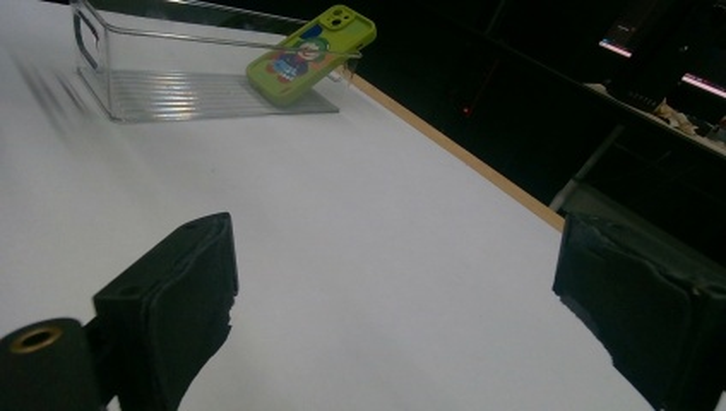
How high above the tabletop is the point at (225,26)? It's 5.2 cm up.
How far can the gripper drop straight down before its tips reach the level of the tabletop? The drop is 11.3 cm.
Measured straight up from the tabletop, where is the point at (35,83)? Its height is 0.0 cm.
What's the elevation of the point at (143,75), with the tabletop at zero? It's 3.4 cm up.
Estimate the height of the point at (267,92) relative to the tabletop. Its height is 1.7 cm.
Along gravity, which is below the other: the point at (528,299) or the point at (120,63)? It's the point at (528,299).
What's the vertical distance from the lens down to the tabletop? It's 17.7 cm up.
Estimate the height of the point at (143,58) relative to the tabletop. It's 5.0 cm up.
